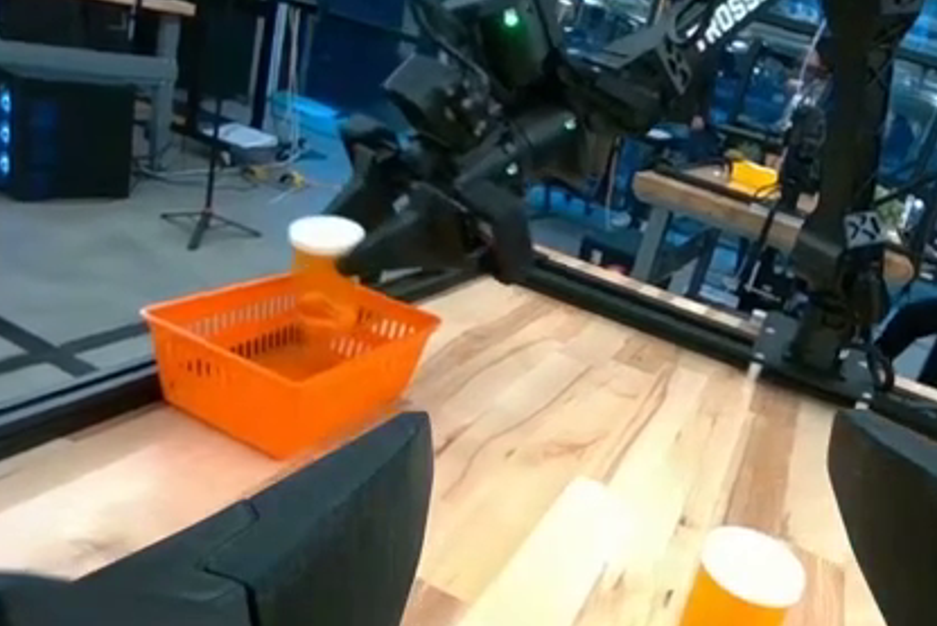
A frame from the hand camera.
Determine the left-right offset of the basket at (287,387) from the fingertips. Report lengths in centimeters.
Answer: left by 15.7 cm
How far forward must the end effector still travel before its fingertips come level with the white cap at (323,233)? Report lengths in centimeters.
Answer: 35.2 cm
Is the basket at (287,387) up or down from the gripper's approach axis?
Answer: down
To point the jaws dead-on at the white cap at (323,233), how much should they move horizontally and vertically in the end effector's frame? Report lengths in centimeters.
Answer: left by 16.8 cm and down by 5.2 cm
